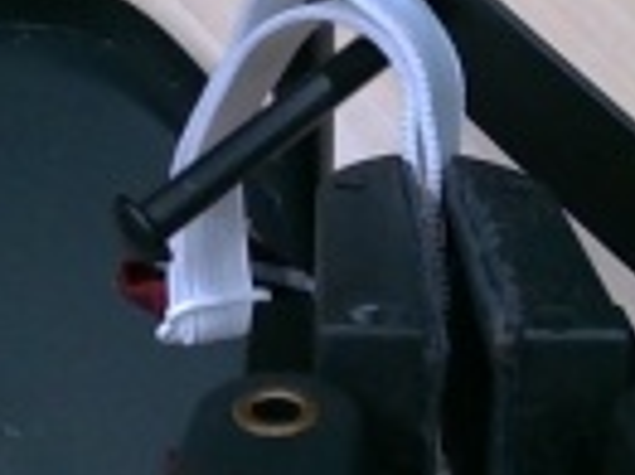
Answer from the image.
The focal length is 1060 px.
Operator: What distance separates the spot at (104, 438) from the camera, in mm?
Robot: Approximately 280mm.
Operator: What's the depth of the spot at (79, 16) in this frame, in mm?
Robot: Approximately 324mm.
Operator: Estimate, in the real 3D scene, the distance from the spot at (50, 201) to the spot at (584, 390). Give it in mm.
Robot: Approximately 254mm.
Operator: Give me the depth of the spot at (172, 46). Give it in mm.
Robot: Approximately 302mm.
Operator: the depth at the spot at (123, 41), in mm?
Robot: Approximately 321mm.
